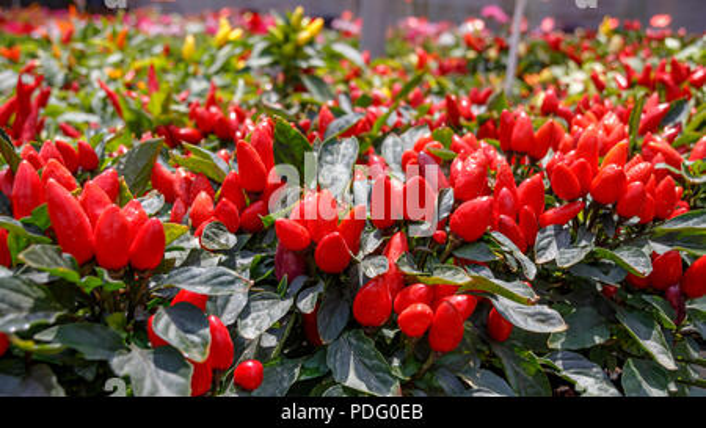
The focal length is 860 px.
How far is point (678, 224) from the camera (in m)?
0.36
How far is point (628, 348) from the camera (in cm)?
38.0
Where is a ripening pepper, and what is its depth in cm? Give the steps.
Location: (69, 223)
Endpoints: (50, 181), (87, 261)
Span in the image = sqrt((87 - 50)**2 + (261 - 181)**2) = 88 px
Real span ~ 2.9 cm
Depth = focal length * real span / span in the image = 860 * 2.9 / 88 = 28.3 cm
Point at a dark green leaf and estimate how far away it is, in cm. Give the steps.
Location: (154, 372)
Endpoints: (110, 361), (190, 381)
Span in the image = sqrt((190 - 110)**2 + (381 - 361)**2) = 82 px
Real span ~ 2.7 cm
Depth = focal length * real span / span in the image = 860 * 2.7 / 82 = 28.3 cm
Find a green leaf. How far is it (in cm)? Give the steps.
Location: (471, 281)
Endpoints: (397, 265), (538, 298)
Span in the image = sqrt((538 - 397)**2 + (298 - 265)**2) = 145 px
Real span ~ 5.3 cm
Depth = focal length * real span / span in the image = 860 * 5.3 / 145 = 31.4 cm
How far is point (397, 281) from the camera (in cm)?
32.7
